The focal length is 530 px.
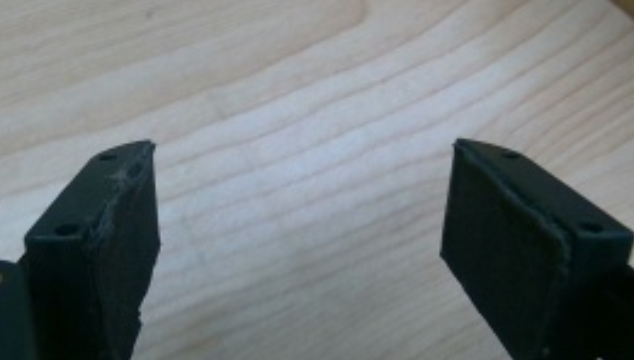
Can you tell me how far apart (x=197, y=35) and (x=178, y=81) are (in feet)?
0.063

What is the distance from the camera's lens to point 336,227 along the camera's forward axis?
0.134 metres

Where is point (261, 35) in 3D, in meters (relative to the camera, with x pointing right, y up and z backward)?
(-0.018, 0.045, -0.165)

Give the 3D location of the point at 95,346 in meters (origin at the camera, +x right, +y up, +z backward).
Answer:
(-0.032, -0.024, -0.073)

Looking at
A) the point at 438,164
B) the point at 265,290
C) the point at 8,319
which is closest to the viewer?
the point at 8,319

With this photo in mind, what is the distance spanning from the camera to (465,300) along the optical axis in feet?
0.419

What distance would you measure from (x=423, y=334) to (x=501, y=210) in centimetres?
4.4

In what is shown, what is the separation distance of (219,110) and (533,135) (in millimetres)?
89

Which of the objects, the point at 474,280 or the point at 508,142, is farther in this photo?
the point at 508,142

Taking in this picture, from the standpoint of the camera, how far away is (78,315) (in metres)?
0.071

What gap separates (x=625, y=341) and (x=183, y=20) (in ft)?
0.469

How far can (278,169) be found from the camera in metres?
0.140

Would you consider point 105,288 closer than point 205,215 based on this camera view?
Yes

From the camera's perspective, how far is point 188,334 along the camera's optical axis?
11.6 cm

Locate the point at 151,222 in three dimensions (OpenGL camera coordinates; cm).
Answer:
(-3.2, -0.8, -9.9)

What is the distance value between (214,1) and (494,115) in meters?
0.094

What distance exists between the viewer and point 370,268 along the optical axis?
0.129 meters

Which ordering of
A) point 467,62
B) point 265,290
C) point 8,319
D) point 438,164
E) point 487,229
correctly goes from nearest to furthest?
point 8,319, point 487,229, point 265,290, point 438,164, point 467,62

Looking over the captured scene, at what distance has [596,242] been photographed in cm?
7.5

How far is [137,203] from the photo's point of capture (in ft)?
0.294

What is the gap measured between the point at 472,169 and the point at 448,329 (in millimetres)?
43

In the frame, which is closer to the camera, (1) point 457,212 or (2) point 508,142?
(1) point 457,212

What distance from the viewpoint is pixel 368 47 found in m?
0.166
